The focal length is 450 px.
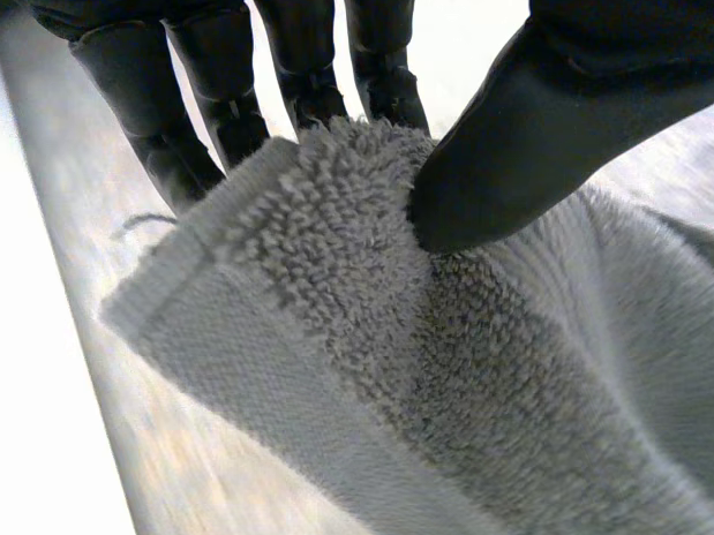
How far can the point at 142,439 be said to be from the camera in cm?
62.0

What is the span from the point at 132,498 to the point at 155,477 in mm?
44

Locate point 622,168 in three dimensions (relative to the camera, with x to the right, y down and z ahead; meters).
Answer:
(0.362, -0.134, 0.609)

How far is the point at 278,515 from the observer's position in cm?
52.3

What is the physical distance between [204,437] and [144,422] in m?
0.102

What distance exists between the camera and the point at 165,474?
59.2cm

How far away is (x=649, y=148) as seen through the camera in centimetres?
61.1

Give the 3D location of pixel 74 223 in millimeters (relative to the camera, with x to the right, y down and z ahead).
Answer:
(-502, -79, 803)

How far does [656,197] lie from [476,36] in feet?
1.166

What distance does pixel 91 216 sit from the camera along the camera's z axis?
0.798 metres

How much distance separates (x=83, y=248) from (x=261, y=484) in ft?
1.687

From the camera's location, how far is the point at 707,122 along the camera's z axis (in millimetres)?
606

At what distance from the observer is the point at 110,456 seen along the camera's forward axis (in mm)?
629

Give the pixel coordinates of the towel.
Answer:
[371, 334]

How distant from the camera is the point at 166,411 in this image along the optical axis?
0.623 meters
